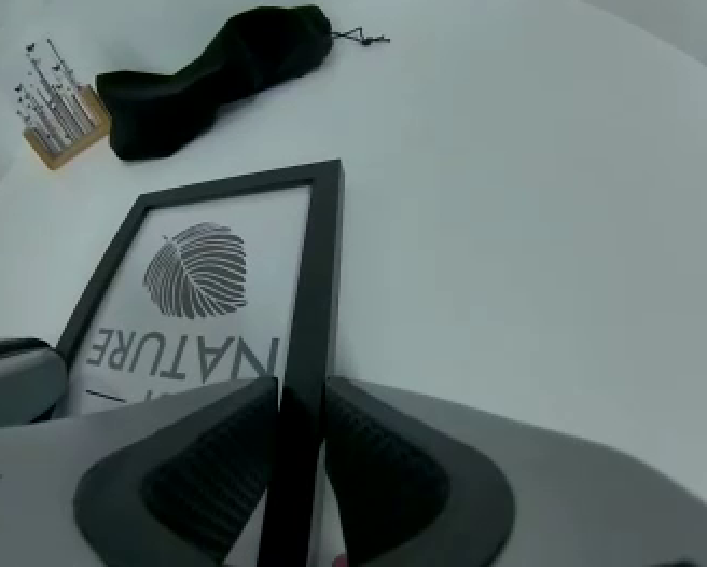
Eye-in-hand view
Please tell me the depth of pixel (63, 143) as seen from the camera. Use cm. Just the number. 28
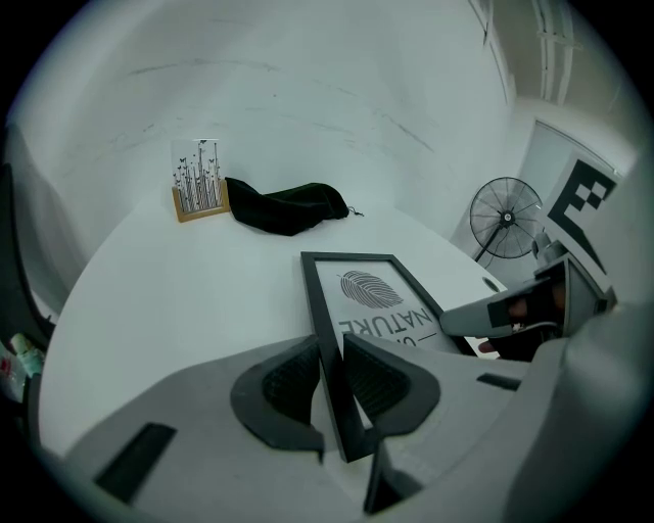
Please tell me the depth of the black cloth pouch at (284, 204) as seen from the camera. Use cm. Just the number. 24
